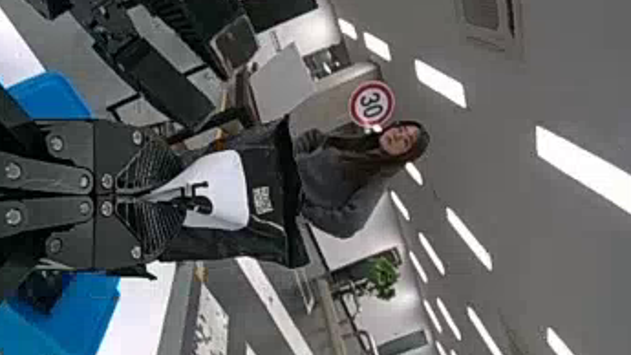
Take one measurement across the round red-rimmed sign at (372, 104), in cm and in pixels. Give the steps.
True span ≈ 44.7 cm
Endpoints: (350, 104), (394, 104)
Span in the image = 394 − 350 = 44 px
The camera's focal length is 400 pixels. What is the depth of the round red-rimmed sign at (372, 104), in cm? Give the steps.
Distance = focal length × true span / span in the image = 400 × 44.7 / 44 = 406.4 cm
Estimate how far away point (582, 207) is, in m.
2.83
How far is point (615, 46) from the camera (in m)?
2.06
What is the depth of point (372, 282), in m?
8.57
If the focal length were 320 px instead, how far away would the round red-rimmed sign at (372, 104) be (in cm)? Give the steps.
Distance = focal length × true span / span in the image = 320 × 44.7 / 44 = 325.1 cm
